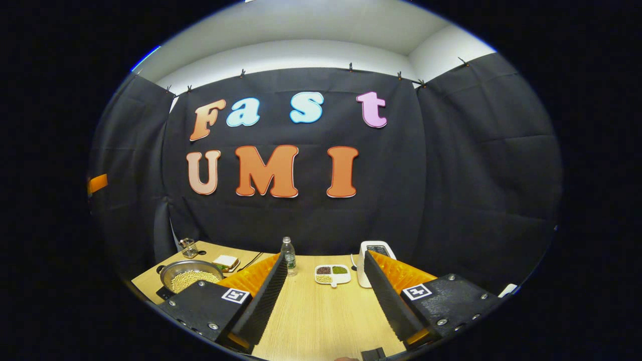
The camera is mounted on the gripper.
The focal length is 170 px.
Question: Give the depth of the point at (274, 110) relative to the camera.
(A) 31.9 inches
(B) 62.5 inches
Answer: A

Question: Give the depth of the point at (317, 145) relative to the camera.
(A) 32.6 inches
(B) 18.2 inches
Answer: A

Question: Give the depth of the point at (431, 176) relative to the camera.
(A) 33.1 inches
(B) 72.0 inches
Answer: A

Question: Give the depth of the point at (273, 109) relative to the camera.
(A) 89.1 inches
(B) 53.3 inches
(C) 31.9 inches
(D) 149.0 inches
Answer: C

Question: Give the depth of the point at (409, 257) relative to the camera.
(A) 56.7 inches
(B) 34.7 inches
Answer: B

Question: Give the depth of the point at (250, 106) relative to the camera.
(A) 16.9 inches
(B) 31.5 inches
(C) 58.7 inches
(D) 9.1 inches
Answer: B

